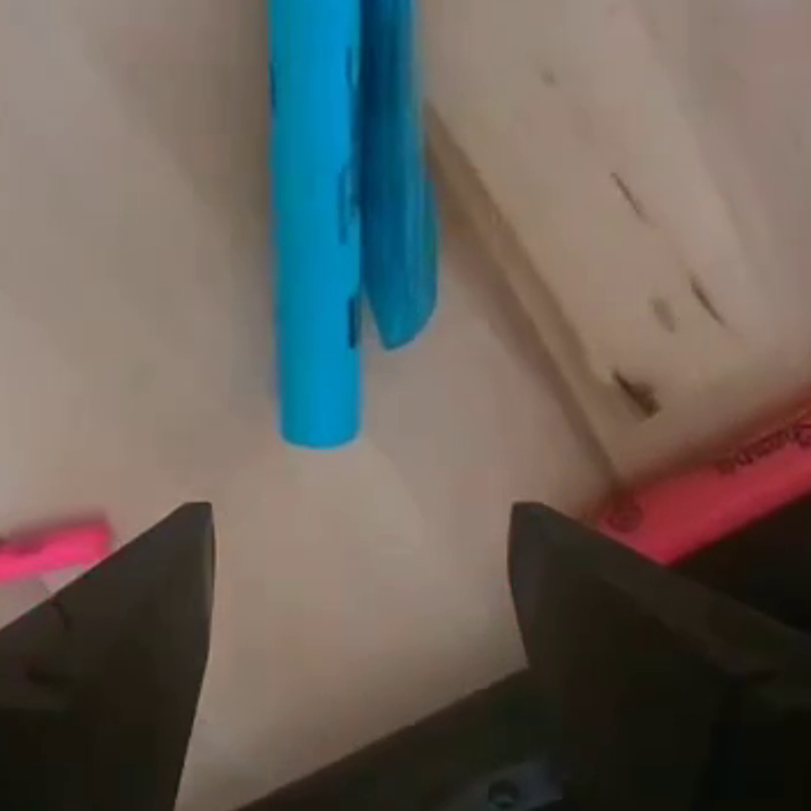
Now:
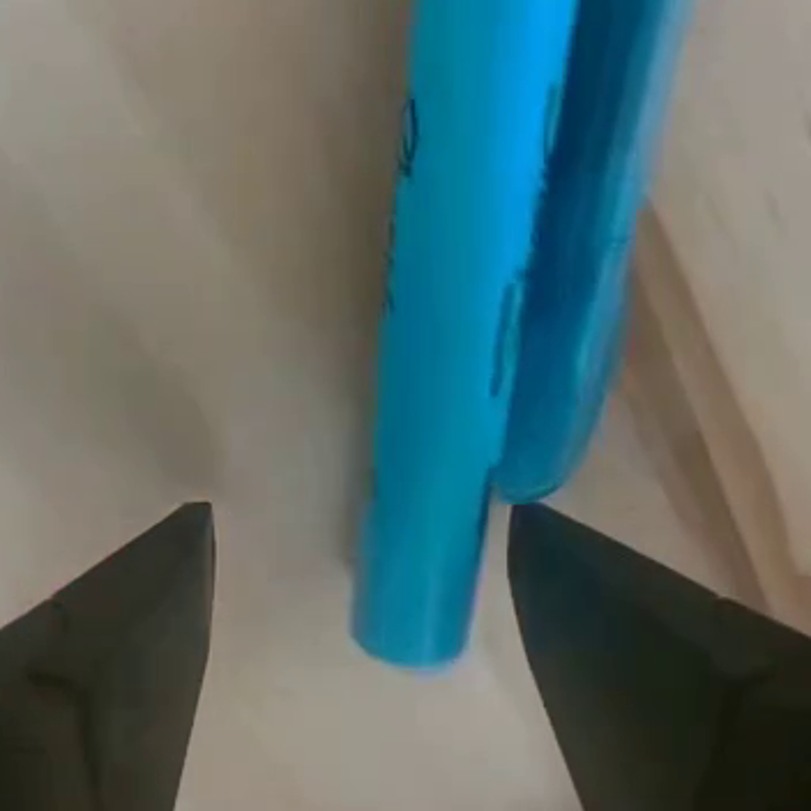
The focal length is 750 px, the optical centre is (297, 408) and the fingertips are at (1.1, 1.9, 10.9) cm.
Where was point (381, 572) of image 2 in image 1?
[291, 384]
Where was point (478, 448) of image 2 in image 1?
[335, 278]
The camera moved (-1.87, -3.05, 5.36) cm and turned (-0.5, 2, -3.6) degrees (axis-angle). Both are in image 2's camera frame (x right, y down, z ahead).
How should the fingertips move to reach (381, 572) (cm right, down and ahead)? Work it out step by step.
Match in image 1: (291, 384)
Lens distortion: small
Without the rotation = (291, 384) rotated by (0.5, -2, 3.6) degrees = (267, 376)
Shift in y = 376 − 572 = -196 px
Pixels from centre = 376 − 408 = -32 px
Depth = (focal length × move down − pixels from centre × move ahead) ÷ shift = (750 × (-3.05) − (-32) × 5.36) ÷ (-196) = (-2287.5 − (-171.52)) ÷ (-196) = -2115.98 ÷ (-196) = 10.8 cm
Right of the camera = (x − centre x) × depth ÷ focal length = (381 − 297) × 10.8 ÷ 750 = 1.2 cm
Down from the camera = (y − centre y) × depth ÷ focal length = (572 − 408) × 10.8 ÷ 750 = 2.4 cm
From the fingertips = (right, down, depth) − fingertips = (1.2, 2.4, 10.8) − (1.1, 1.9, 10.9) = (0.1, 0.5, -0.1) cm
Between the fingers? yes
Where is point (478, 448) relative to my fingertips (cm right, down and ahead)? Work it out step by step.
Match in image 1: (335, 278)
Lens distortion: small
Without the rotation = (335, 278) rotated by (0.5, -2, 3.6) degrees = (317, 273)
Shift in y = 273 − 448 = -175 px
Pixels from centre = 273 − 408 = -135 px
Depth = (focal length × move down − pixels from centre × move ahead) ÷ shift = (750 × (-3.05) − (-135) × 5.36) ÷ (-175) = (-2287.5 − (-723.6)) ÷ (-175) = -1563.9 ÷ (-175) = 8.9 cm
Right of the camera = (x − centre x) × depth ÷ focal length = (478 − 297) × 8.9 ÷ 750 = 2.1 cm
Down from the camera = (y − centre y) × depth ÷ focal length = (448 − 408) × 8.9 ÷ 750 = 0.5 cm
From the fingertips = (right, down, depth) − fingertips = (2.1, 0.5, 8.9) − (1.1, 1.9, 10.9) = (1.0, -1.4, -2.0) cm
Between the fingers? no
